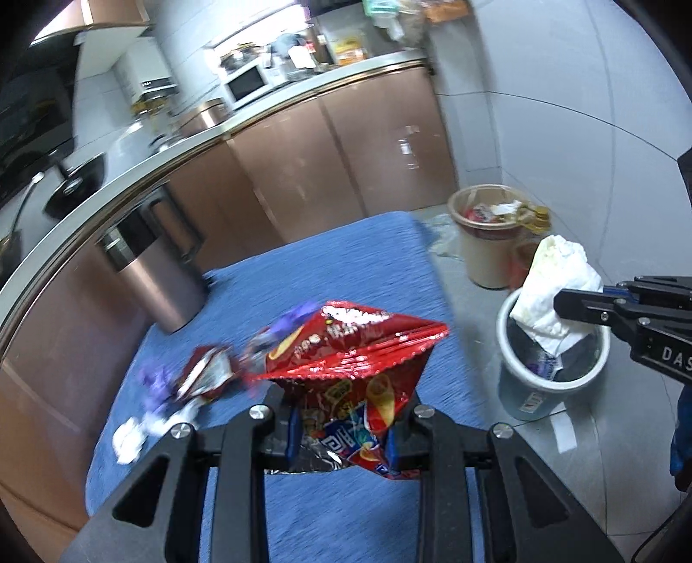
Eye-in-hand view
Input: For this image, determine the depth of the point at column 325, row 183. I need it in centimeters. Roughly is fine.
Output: ~112 cm
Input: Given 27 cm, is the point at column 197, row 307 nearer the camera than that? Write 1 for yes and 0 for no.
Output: 0
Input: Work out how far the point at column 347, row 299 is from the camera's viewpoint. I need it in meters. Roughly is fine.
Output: ~0.33 m
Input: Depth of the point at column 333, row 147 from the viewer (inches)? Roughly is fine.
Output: ~39 in
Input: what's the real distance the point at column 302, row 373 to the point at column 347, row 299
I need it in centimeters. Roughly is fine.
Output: ~25 cm
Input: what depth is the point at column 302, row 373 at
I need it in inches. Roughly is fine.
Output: ~3 in
